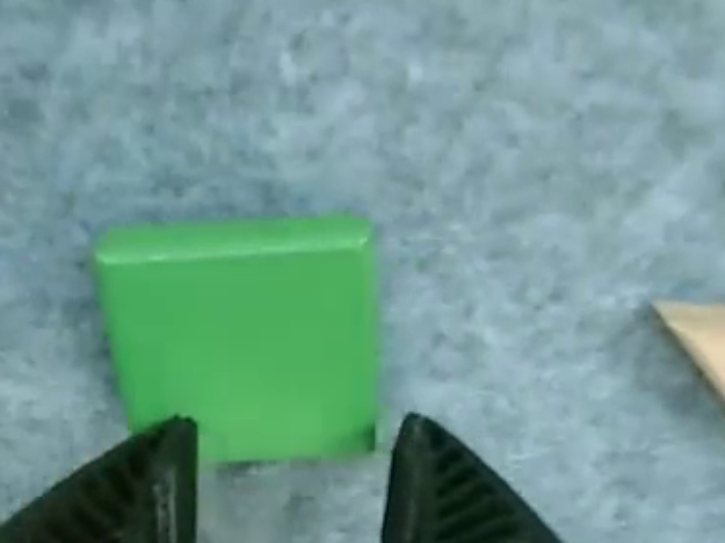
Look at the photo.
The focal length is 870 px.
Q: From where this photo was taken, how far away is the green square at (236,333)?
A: Estimated at 0.114 m.
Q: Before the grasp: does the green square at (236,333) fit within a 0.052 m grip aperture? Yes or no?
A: yes
